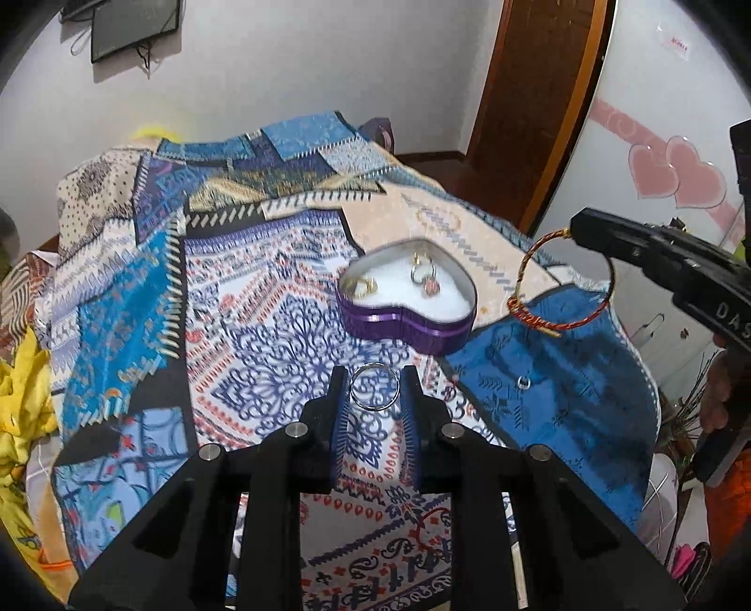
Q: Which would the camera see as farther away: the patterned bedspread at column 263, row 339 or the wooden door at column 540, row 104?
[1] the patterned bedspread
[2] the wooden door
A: [2]
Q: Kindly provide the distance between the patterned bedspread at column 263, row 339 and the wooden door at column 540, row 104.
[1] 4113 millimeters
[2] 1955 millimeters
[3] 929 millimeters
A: [2]
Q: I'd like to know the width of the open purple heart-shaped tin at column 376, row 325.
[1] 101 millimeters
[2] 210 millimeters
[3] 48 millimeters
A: [1]
